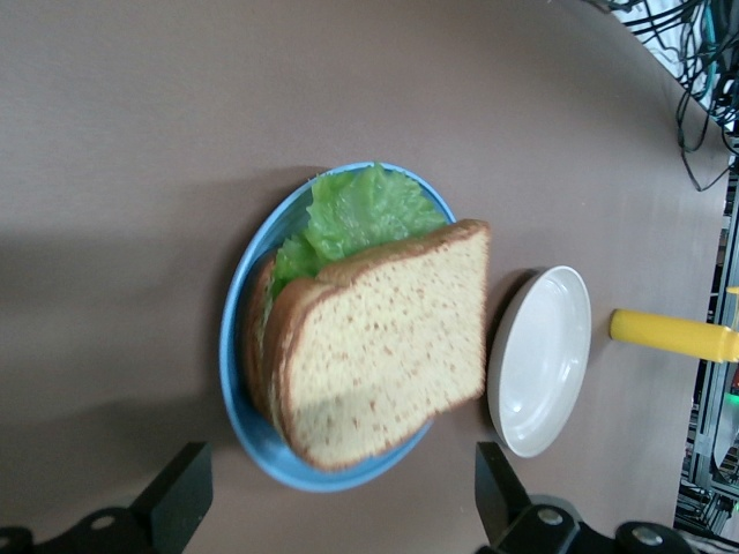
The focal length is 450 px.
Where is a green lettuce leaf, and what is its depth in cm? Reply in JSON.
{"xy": [371, 207], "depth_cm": 24.7}
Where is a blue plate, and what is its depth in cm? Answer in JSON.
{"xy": [260, 439], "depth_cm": 24.8}
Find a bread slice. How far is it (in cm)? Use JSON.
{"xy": [375, 341], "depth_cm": 23.5}
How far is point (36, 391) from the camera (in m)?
0.185
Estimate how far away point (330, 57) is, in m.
0.264
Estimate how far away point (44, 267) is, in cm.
18.2
